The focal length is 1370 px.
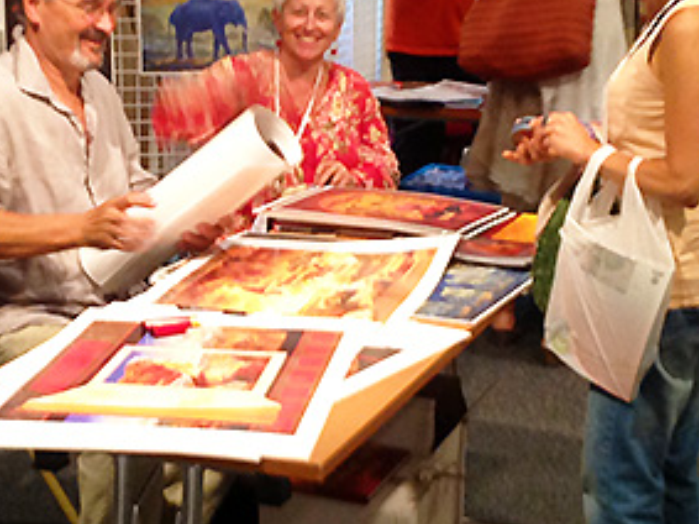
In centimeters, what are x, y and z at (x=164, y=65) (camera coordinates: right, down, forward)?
(-52, -55, 382)

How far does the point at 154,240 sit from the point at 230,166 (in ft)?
0.63

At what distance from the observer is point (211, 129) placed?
2.91m

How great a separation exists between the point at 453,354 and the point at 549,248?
1.11 feet

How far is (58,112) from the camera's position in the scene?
2496mm

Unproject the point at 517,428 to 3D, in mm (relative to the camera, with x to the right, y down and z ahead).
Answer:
(443, 438, 3646)

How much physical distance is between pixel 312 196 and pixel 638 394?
733mm

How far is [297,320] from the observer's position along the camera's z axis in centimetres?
189

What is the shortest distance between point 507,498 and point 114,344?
1651 mm

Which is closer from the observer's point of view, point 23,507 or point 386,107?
point 23,507

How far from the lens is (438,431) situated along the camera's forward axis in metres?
2.69

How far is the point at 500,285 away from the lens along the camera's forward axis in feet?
6.96

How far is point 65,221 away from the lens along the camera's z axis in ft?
7.47

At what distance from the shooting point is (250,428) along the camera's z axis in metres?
1.52

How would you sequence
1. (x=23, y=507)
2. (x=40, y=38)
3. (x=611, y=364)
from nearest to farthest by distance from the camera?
(x=611, y=364) < (x=40, y=38) < (x=23, y=507)

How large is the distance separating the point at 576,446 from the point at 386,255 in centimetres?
152

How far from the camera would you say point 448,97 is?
4.41m

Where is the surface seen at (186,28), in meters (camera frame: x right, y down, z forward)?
(-0.45, -0.65, 3.78)

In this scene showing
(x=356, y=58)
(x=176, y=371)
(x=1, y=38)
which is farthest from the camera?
(x=356, y=58)

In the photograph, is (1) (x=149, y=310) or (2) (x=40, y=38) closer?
(1) (x=149, y=310)

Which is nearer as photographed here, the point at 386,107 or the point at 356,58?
the point at 386,107

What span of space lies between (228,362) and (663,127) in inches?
30.7

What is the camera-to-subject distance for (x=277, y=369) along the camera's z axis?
5.57 feet
